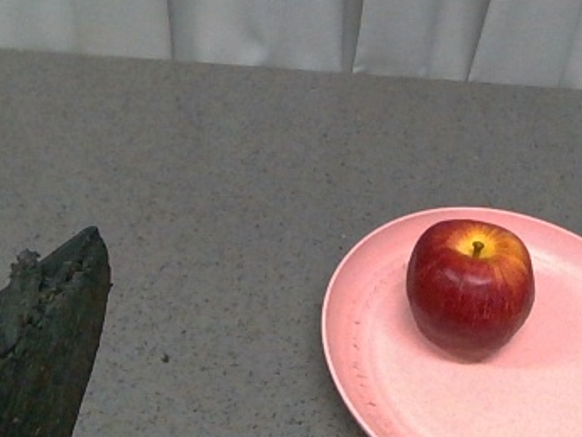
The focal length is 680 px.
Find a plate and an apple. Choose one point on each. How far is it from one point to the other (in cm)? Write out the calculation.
Plate: pixel (574, 405), depth ≈ 39.9 cm
Apple: pixel (471, 285), depth ≈ 39.0 cm
Offset across the image ≈ 9.8 cm
Depth offset = 39.9 - 39.0 = 0.9 cm
Distance = √(offset across the image² + depth offset²) = √(9.8² + 0.9²) = 9.8 cm
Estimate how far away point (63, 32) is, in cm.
74.9
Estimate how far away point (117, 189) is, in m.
0.559
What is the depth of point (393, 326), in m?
0.439
